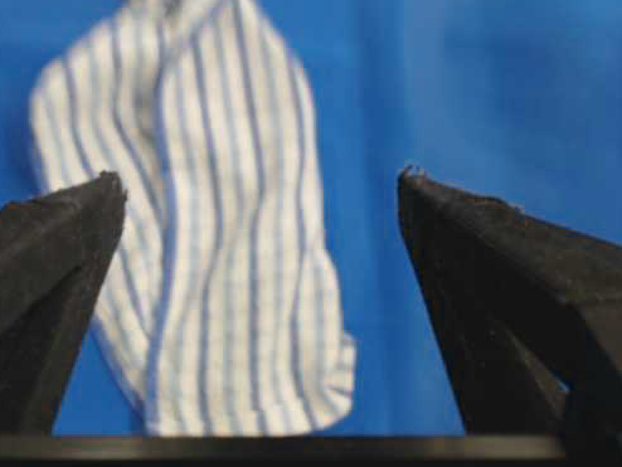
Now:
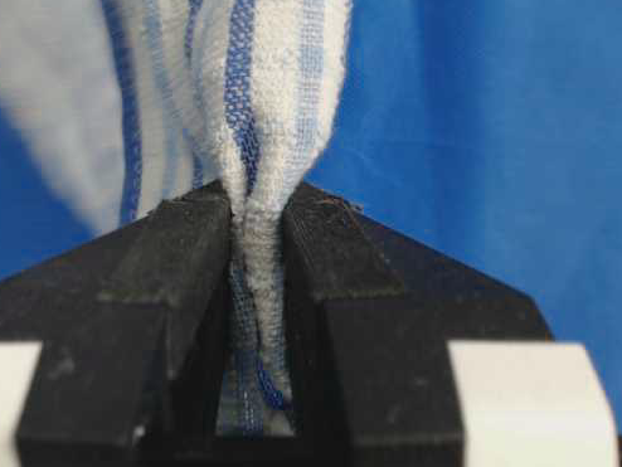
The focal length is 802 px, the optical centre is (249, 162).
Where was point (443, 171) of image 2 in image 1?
[392, 340]
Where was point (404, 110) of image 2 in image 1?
[369, 303]
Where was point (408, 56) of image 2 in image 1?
[371, 273]
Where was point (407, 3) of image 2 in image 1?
[370, 243]
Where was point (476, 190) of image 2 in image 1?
[411, 353]
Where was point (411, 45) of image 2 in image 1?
[372, 267]
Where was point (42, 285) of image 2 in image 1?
on the gripper
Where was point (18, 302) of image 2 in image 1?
on the gripper
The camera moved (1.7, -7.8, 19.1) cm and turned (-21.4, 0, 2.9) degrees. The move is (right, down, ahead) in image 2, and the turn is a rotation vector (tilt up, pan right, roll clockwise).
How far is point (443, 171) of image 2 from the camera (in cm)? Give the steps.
In image 1: (392, 340)
Lens distortion: small
Corrected for the turn = (392, 340) rotated by (21.4, 0, -2.9) degrees = (392, 29)
Disparity in y = 29 - 171 = -142 px
Pixels from centre = 29 - 162 = -133 px
Depth = (focal length · move down - pixels from centre · move ahead) / disparity = (802 · (-7.8) - (-133) · 19.1) / (-142) = (-6255.6 - (-2540.3)) / (-142) = -3715.3 / (-142) = 26.2 cm
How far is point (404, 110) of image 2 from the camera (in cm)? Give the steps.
In image 1: (369, 303)
Lens distortion: small
Corrected for the turn = (369, 303) rotated by (21.4, 0, -2.9) degrees = (369, -6)
Disparity in y = -6 - 110 = -116 px
Pixels from centre = -6 - 162 = -168 px
Depth = (focal length · move down - pixels from centre · move ahead) / disparity = (802 · (-7.8) - (-168) · 19.1) / (-116) = (-6255.6 - (-3208.8)) / (-116) = -3046.8 / (-116) = 26.3 cm
